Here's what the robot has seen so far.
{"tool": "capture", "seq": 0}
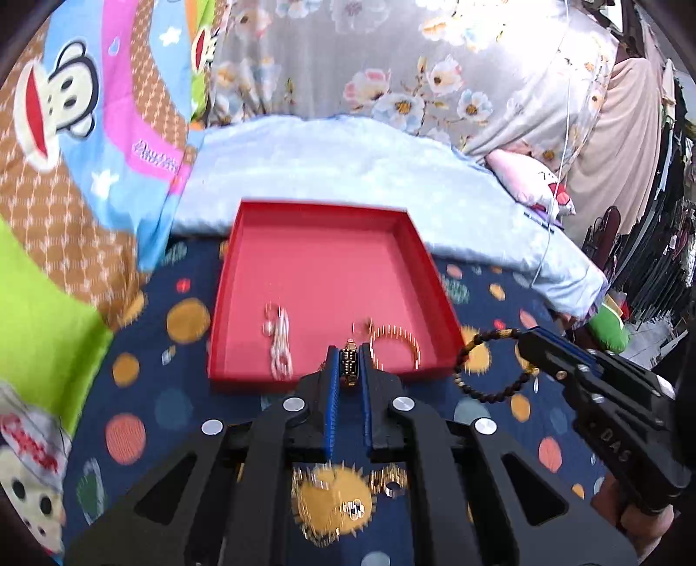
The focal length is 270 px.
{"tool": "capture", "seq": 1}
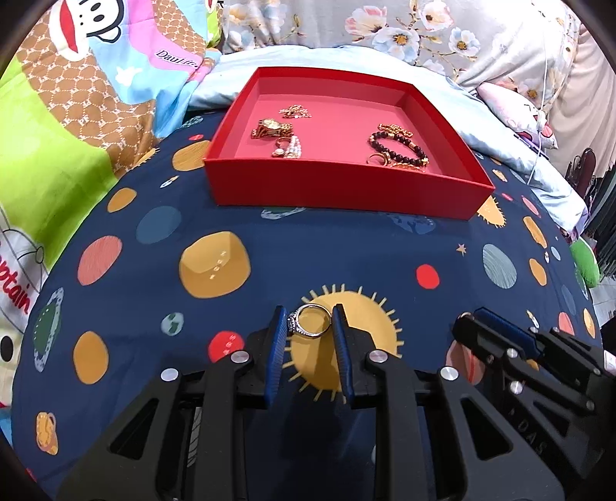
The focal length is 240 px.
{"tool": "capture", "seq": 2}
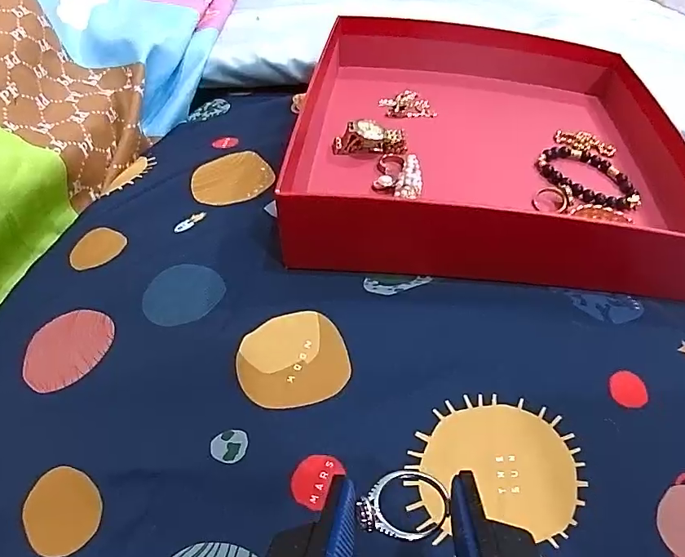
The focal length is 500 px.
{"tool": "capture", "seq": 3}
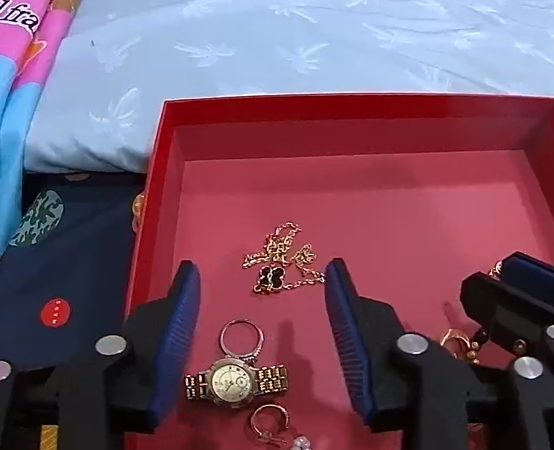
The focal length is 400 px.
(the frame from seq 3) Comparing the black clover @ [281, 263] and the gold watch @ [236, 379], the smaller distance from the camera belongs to the gold watch.
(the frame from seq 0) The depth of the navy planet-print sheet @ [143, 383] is 19.3cm.
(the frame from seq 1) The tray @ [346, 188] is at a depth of 16.5cm.
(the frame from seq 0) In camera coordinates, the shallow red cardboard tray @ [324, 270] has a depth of 33.9cm.
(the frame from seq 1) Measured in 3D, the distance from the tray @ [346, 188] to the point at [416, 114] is 23.1cm.
